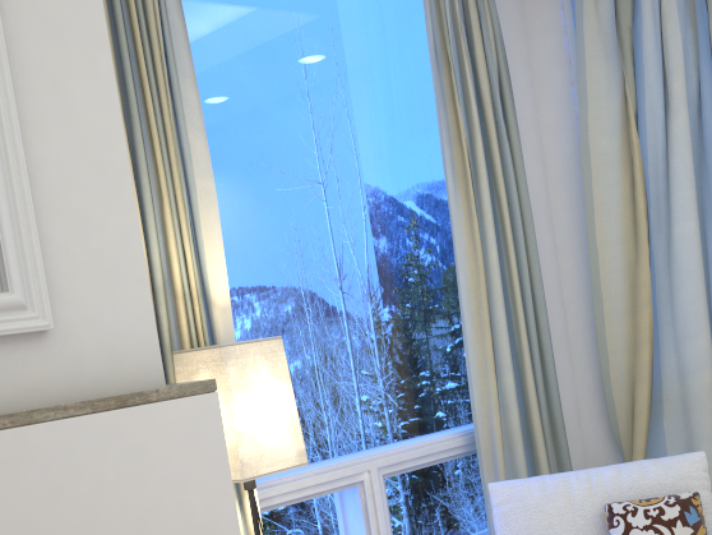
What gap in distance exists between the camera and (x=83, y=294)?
2.39m

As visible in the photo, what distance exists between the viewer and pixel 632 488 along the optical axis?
3073 millimetres

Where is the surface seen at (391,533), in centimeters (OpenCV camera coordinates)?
(10, 80, 335)

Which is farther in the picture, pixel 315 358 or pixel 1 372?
pixel 315 358

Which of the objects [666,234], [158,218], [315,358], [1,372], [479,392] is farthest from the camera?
[666,234]

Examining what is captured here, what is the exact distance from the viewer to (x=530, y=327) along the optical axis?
12.2 ft

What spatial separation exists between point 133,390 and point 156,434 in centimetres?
14

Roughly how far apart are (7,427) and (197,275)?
895 mm

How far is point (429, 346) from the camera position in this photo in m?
3.65

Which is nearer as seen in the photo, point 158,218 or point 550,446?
point 158,218

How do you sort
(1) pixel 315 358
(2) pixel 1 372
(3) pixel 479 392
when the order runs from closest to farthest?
(2) pixel 1 372 < (1) pixel 315 358 < (3) pixel 479 392

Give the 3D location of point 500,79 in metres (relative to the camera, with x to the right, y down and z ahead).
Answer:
(0.49, -0.62, 3.84)

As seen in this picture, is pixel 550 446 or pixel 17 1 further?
pixel 550 446

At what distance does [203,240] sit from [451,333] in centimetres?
108

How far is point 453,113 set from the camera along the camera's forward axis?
367cm

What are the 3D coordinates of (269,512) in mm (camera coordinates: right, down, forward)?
(-239, 674, 3088)

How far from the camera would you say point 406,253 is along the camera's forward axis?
3.64 meters

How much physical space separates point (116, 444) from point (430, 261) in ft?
5.43

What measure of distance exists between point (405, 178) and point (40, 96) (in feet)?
4.98

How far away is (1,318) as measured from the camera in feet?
7.33

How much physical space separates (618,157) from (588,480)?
130cm

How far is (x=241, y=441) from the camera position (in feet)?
8.50

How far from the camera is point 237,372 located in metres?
2.62
